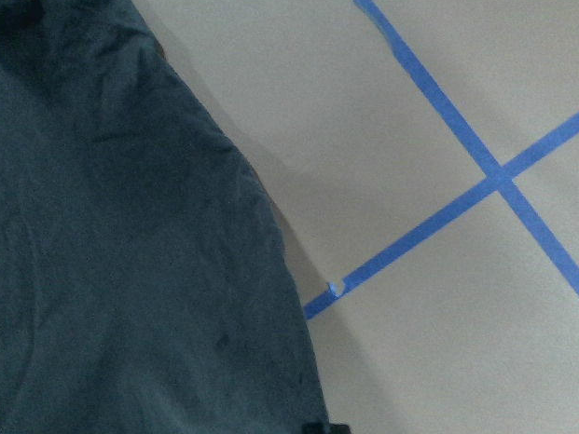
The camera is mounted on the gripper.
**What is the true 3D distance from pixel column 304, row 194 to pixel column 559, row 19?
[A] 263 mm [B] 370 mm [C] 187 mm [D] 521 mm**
C

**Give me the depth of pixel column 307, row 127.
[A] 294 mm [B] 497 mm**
A

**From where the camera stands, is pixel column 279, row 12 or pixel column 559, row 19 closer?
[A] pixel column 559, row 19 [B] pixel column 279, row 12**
A

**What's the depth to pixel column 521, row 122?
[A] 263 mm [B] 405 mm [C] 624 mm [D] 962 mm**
A

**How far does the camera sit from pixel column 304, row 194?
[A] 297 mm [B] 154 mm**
A

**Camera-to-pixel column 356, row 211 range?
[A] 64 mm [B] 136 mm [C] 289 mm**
C

